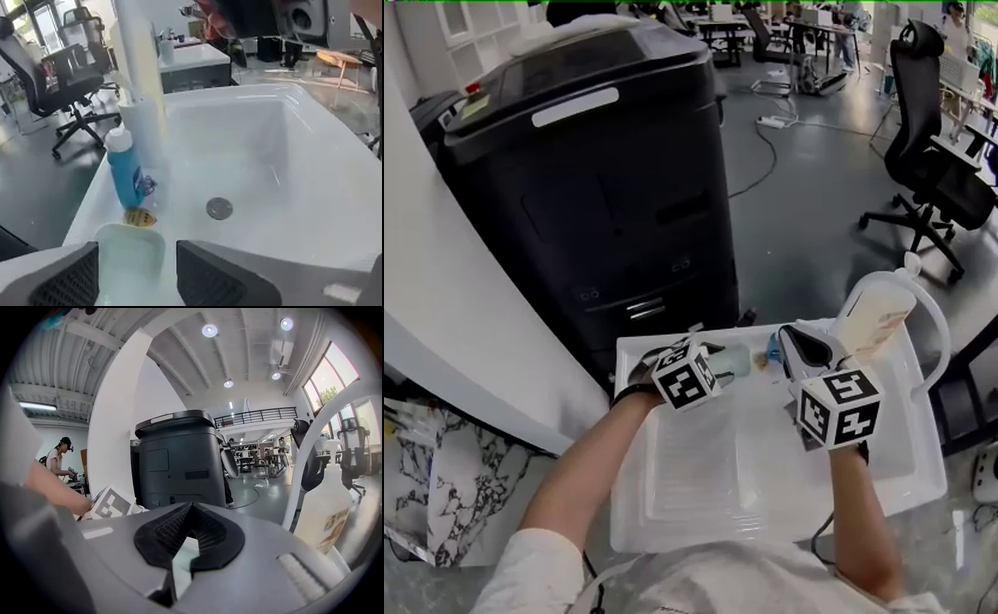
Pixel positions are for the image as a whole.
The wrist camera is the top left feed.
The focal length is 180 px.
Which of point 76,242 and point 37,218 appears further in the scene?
point 37,218

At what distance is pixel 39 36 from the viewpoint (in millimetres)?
3065

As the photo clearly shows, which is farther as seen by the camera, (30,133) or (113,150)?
(30,133)

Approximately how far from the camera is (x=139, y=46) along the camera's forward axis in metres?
0.235

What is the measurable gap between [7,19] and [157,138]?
150.7 centimetres

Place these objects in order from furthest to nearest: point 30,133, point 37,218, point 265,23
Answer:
point 30,133, point 37,218, point 265,23

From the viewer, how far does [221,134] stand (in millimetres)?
488

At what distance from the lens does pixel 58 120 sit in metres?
1.674

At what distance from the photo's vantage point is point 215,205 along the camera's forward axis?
1.350ft

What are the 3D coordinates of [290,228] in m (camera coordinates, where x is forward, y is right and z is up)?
(0.364, 0.220, -0.153)

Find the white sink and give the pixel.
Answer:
(308,155)

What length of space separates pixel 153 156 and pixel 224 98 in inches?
11.15

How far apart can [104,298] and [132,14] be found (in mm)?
349

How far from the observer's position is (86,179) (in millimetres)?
992

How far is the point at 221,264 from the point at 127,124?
21.2cm

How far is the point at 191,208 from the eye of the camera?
1.331 feet

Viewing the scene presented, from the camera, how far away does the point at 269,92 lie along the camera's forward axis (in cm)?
46.7

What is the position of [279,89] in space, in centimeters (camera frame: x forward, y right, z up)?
(46.6, 23.9, 16.3)
